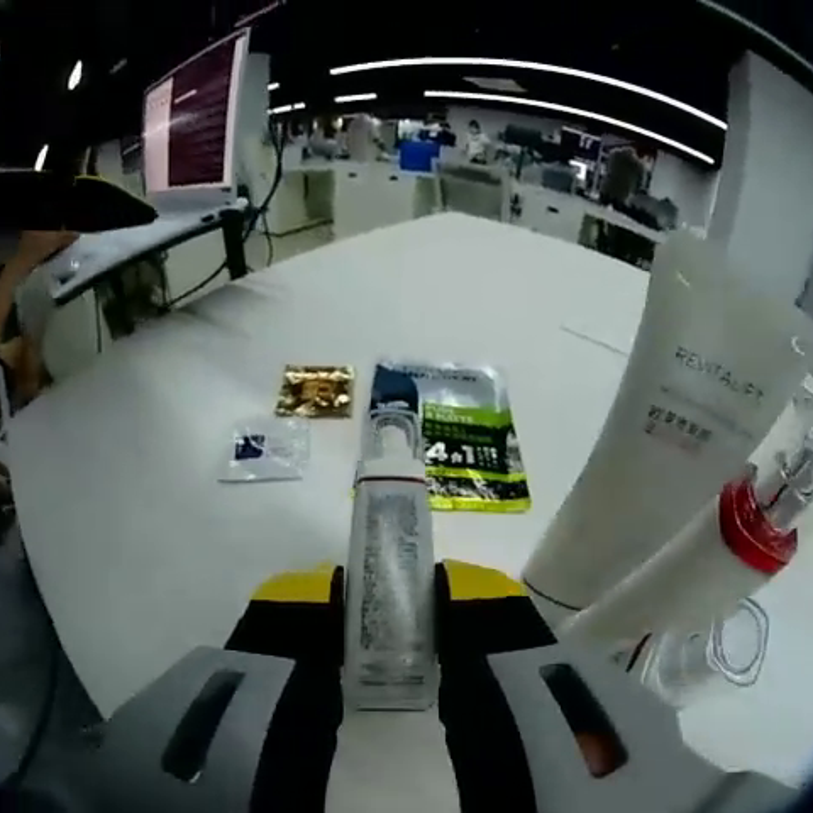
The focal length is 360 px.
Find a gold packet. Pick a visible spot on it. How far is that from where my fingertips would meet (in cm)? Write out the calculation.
Where the fingertips would meet: pixel (421, 555), depth ~ 12.8 cm
Gold packet: pixel (315, 392), depth ~ 30.4 cm
Ahead = object depth - fingertip depth = 30.4 - 12.8 = 17.6 cm
Right of the fingertips ~ -7.6 cm
Down from the fingertips ~ -6.9 cm
Total distance = sqrt(ahead**2 + right**2 + down**2) = sqrt(17.6**2 + (-7.6)**2 + (-6.9)**2) = 20.4 cm
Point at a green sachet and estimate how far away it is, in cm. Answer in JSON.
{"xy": [466, 444], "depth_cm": 26.2}
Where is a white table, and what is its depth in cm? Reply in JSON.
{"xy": [144, 492], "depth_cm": 21.5}
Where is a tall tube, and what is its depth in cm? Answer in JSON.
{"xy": [686, 441], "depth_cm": 7.7}
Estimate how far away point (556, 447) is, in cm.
26.6
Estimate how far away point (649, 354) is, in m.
0.076
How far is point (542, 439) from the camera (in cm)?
27.3
